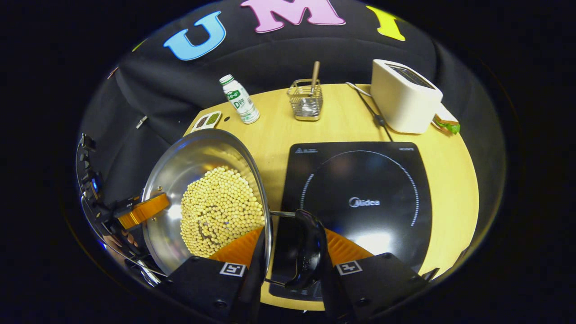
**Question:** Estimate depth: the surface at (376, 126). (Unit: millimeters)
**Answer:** ~325 mm.

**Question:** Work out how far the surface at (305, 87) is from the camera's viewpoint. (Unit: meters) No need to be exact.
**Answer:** ~0.38 m.

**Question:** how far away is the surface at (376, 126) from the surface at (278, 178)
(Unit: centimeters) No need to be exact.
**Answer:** ~30 cm.

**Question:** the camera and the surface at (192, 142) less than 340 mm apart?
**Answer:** Yep.

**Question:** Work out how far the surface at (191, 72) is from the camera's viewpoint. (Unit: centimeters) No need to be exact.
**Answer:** ~43 cm.

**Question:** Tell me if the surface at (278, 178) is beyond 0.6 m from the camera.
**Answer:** Nope.

